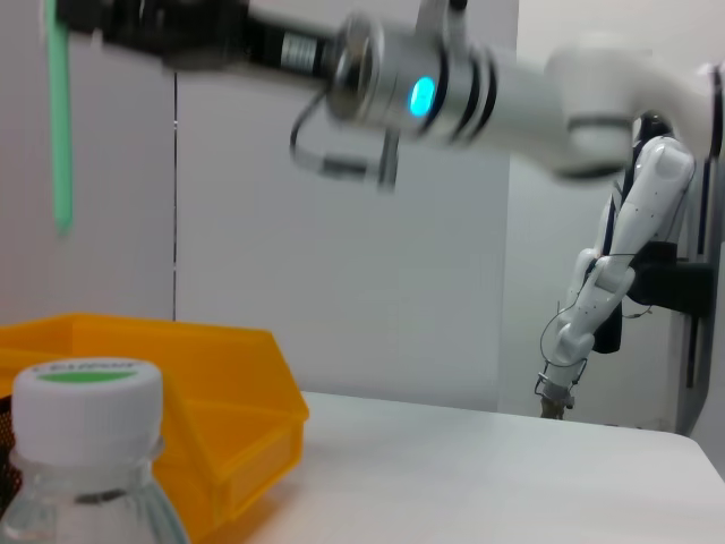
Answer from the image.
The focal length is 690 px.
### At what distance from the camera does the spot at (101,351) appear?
Around 558 mm

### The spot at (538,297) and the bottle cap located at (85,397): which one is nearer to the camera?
The bottle cap located at (85,397)

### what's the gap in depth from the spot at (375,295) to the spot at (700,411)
Around 940 mm

